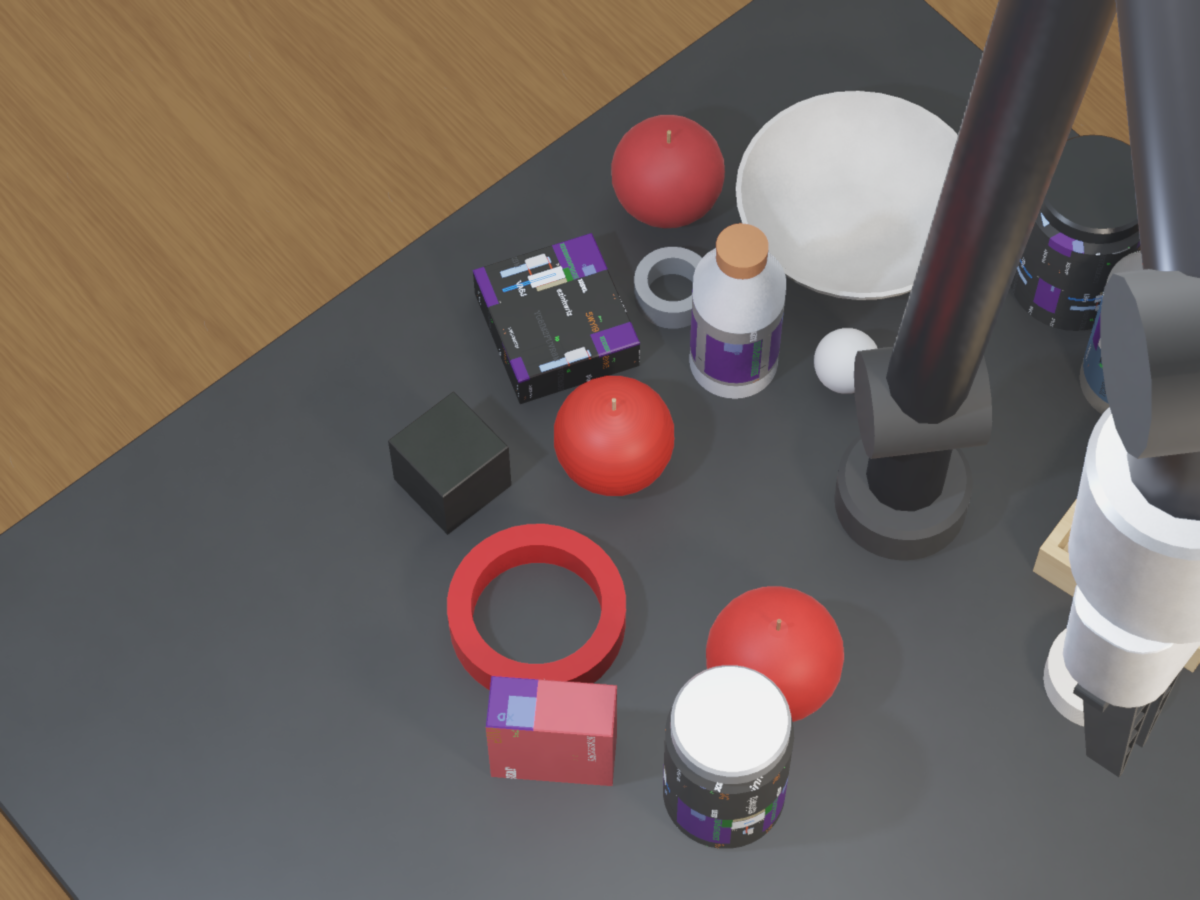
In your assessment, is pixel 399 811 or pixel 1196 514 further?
pixel 399 811

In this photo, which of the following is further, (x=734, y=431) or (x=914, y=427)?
(x=734, y=431)

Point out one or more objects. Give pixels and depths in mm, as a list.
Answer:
- ball (840, 358): 1615 mm
- jar (727, 756): 1416 mm

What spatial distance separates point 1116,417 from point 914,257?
0.804 m

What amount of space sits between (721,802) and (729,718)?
4.8 centimetres

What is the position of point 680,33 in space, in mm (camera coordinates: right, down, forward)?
(78, -404, 2612)

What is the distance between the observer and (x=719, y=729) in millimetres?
1423

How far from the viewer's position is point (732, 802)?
143.8 centimetres

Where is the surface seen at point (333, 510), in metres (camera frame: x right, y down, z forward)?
(-0.159, 0.036, 1.610)

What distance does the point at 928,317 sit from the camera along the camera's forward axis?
1349 millimetres

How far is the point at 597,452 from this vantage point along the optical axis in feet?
5.127

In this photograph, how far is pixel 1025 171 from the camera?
1180 mm

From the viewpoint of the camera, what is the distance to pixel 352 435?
1.634 metres

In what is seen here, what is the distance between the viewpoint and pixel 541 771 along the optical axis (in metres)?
1.514

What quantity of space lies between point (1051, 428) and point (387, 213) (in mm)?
1021

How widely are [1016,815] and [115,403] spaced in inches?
45.33

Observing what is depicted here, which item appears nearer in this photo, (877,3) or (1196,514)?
(1196,514)

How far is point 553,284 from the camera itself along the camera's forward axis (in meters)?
1.650
